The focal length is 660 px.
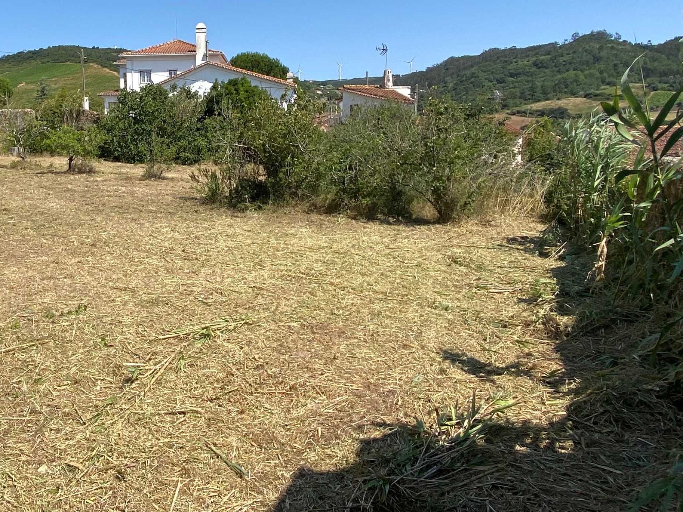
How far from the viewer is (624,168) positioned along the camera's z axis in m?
5.62

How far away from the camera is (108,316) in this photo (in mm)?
4645

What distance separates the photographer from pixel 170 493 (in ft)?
8.91

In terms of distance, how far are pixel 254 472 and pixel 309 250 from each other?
4398 millimetres

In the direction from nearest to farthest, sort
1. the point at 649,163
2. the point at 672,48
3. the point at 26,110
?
the point at 672,48
the point at 649,163
the point at 26,110

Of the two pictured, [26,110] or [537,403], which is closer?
[537,403]

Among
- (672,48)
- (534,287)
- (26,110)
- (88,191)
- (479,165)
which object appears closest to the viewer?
(672,48)

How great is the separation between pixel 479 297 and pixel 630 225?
1.19 meters

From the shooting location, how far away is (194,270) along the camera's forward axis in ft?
19.9

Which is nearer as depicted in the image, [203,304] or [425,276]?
[203,304]

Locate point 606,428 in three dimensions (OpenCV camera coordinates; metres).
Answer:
(1.13, 0.75, 3.41)

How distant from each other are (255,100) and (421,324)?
6.72m

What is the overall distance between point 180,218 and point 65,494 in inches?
265

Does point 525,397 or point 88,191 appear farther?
point 88,191

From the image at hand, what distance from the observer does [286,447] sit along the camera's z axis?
3133 millimetres

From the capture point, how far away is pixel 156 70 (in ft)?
142

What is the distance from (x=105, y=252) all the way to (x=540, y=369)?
4.32 metres

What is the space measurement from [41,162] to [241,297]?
15.2 meters

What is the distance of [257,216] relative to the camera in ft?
30.9

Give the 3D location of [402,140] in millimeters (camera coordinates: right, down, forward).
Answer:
(766, -1655, 9570)

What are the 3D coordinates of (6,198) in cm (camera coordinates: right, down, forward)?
(-566, -95, 1025)

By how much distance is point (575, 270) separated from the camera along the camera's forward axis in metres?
6.61

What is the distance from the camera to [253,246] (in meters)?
7.29
